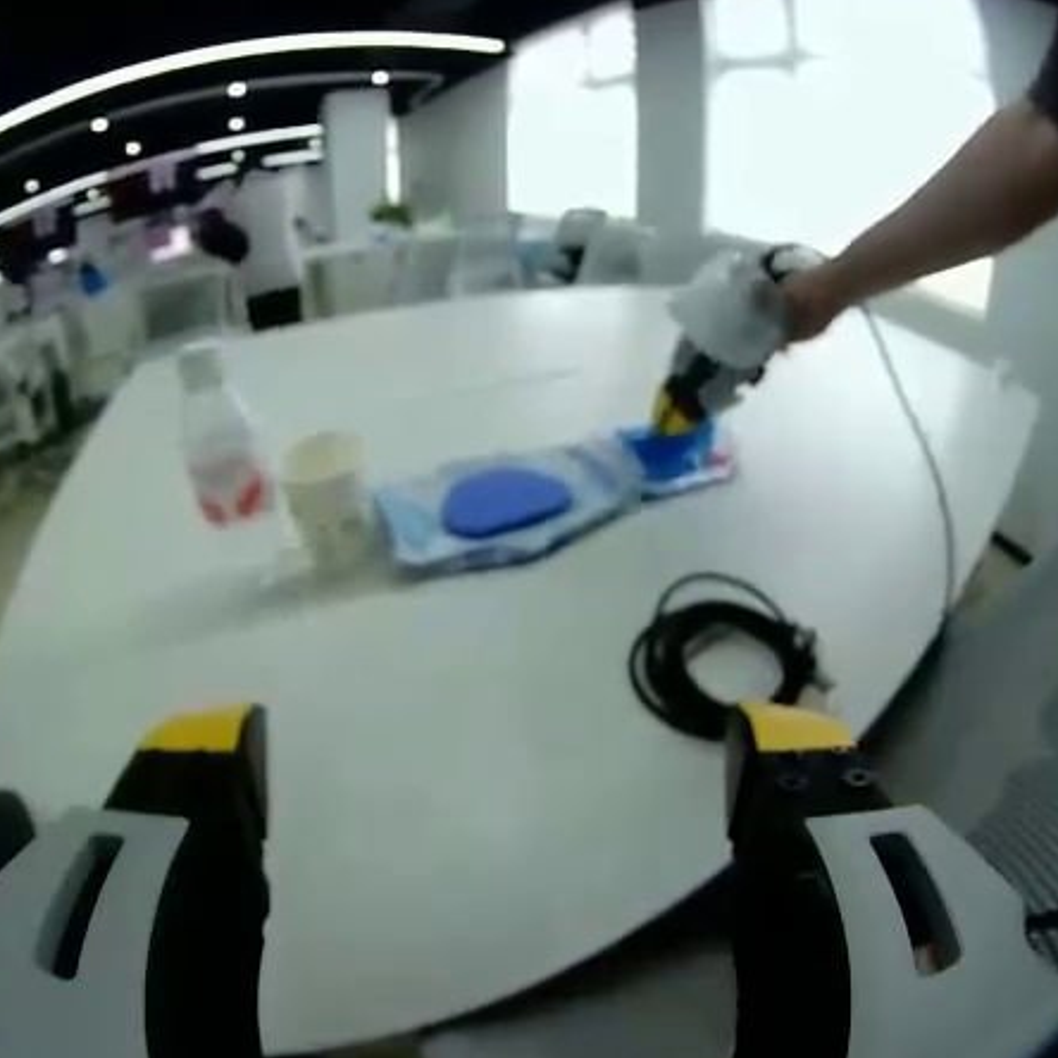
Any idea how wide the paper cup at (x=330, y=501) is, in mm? Best guess: 54 millimeters.
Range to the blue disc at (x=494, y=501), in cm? About 41.0 centimeters from the camera.
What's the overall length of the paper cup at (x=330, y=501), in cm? Around 9.9 centimeters, longest side.
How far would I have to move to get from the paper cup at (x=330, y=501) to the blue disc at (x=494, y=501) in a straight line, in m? 0.140 meters or so.
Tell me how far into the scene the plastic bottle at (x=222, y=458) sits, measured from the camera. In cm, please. The plastic bottle at (x=222, y=458) sits about 28.3 centimeters away.
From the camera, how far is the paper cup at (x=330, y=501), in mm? Its depth is about 323 millimeters.
